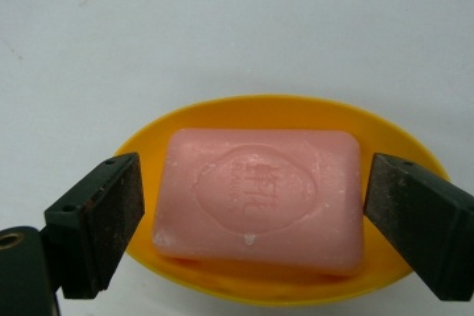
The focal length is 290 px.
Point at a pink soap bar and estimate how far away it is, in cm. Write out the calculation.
Pixel: (260, 200)
Edge pixels: (255, 261), (269, 130)
Size in pixels = √((269 − 255)² + (261 − 130)²) = 132 px
Actual size ≈ 4.8 cm
Distance = focal length × actual size ÷ size in pixels = 290 × 4.8 ÷ 132 = 10.5 cm
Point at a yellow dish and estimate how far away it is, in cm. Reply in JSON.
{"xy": [254, 283], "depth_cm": 10.2}
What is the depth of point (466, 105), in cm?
15.4
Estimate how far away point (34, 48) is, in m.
0.239
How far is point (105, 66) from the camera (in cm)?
21.5
